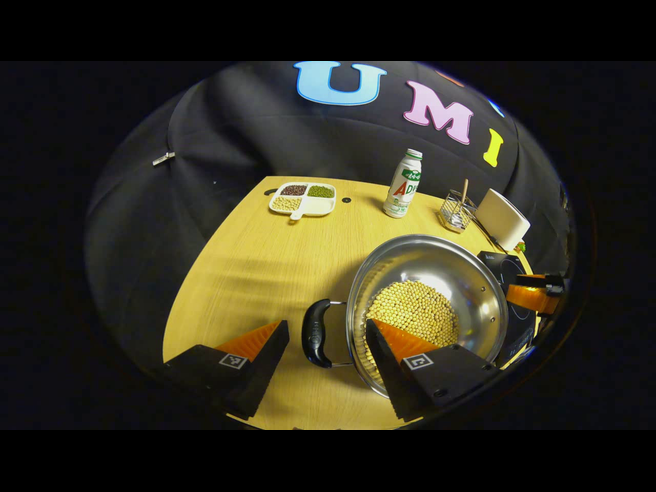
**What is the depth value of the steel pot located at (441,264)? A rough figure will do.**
23cm.

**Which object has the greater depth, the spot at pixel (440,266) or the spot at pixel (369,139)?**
The spot at pixel (369,139).

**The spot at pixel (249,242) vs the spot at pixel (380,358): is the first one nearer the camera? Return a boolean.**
False

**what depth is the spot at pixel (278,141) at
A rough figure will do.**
44cm.

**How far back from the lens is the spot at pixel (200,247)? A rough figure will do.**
52cm.

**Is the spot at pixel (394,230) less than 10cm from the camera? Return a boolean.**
False

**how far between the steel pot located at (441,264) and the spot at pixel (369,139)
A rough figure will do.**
52cm.

